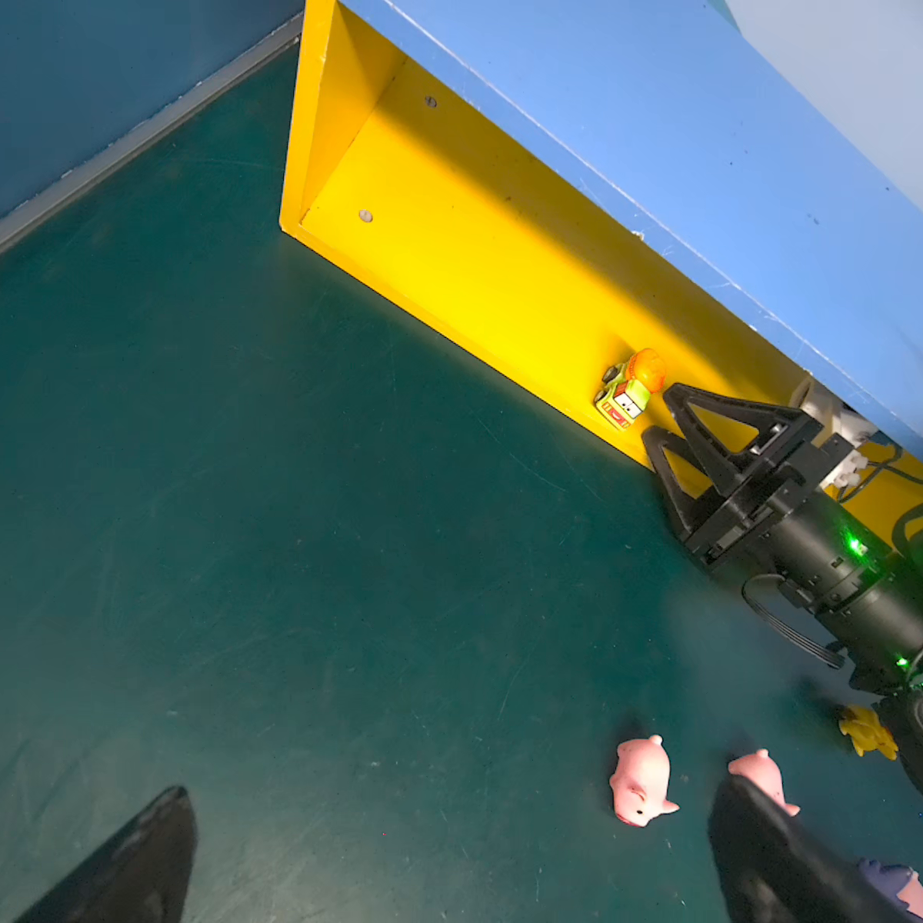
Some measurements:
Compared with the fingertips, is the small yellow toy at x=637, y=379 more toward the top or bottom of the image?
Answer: top
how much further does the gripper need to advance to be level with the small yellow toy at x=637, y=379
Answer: roughly 11.3 inches
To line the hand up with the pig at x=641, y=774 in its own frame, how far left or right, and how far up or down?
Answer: 4.4 inches right, 7.2 inches down
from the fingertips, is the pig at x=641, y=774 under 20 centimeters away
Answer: no
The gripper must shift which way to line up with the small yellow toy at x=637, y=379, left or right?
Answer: right
